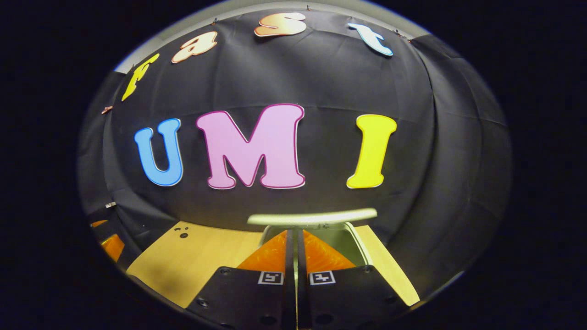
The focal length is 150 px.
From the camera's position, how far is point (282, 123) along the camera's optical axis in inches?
15.67

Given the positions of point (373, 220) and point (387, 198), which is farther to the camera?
point (373, 220)

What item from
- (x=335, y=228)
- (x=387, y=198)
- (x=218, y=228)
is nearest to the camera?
(x=335, y=228)

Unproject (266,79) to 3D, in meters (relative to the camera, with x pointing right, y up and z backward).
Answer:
(-0.078, 0.302, -0.347)

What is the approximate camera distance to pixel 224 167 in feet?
1.469

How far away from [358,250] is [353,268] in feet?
0.677

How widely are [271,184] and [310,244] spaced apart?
38.1 centimetres

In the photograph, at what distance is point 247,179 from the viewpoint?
471 millimetres

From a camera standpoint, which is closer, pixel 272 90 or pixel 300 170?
pixel 272 90

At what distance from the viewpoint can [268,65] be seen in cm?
32.9

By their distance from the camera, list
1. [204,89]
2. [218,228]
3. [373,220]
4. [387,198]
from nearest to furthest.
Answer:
[204,89] → [387,198] → [373,220] → [218,228]

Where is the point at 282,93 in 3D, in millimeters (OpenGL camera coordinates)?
(-31, 247, -366)

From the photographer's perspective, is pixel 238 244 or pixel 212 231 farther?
pixel 212 231

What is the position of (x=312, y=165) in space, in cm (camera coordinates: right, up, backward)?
(6.1, 1.8, -45.6)

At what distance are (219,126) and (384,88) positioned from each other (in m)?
0.558

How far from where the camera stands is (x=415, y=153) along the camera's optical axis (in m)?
0.439

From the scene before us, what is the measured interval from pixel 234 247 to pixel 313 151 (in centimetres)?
55.8

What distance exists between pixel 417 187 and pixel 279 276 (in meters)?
0.729

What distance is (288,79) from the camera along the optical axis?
35.0cm

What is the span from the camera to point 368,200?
1.733ft

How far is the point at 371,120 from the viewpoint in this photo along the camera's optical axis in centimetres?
38.8

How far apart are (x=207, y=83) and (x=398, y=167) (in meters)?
0.759

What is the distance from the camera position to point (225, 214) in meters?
0.562
